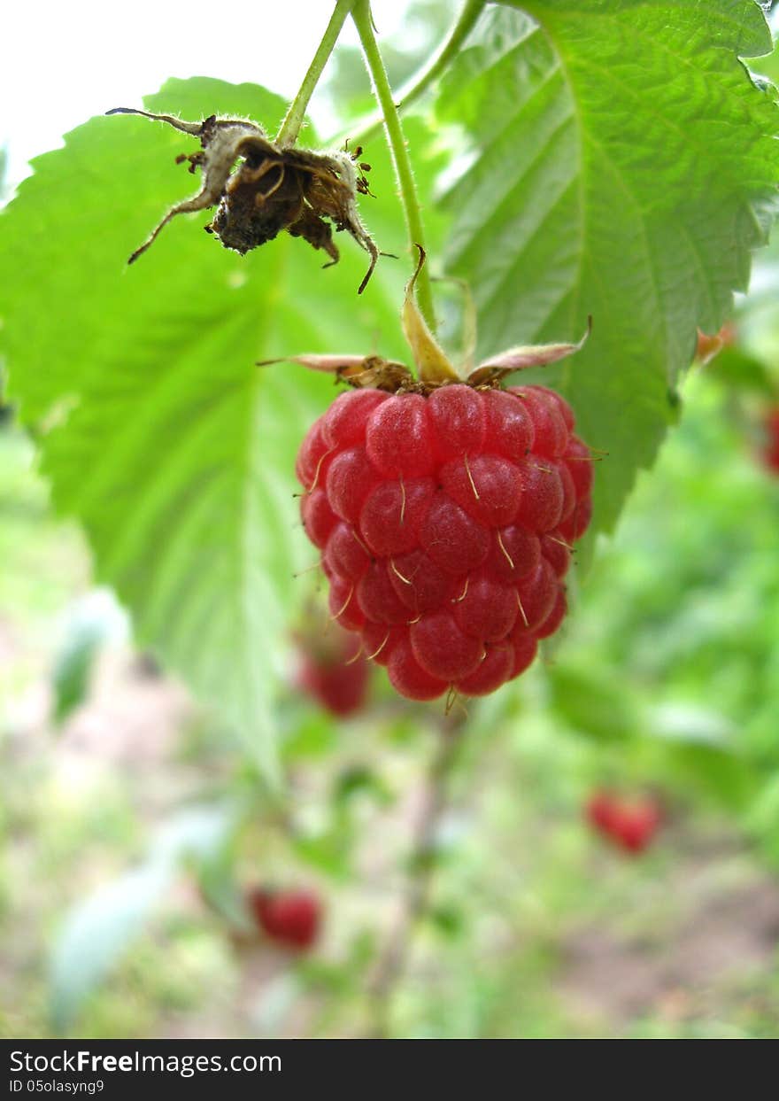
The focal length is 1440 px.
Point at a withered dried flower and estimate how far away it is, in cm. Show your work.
Pixel: (267, 189)
Opposite edges: (109, 113), (377, 250)
Size in the image = sqrt((377 - 109)^2 + (250 - 113)^2) = 301 px
Real size ≈ 1.9 cm
Distance from the camera = focal length * real size / size in the image = 1440 * 1.9 / 301 = 9.1 cm
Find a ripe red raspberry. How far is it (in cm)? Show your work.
Pixel: (446, 526)
Opposite edges: (437, 388), (457, 689)
Size in the image = sqrt((457 - 437)^2 + (689 - 388)^2) = 302 px
Real size ≈ 2.1 cm
Distance from the camera = focal length * real size / size in the image = 1440 * 2.1 / 302 = 10.0 cm
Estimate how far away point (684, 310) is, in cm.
11.0
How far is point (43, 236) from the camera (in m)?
0.128
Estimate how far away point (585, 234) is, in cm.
11.6
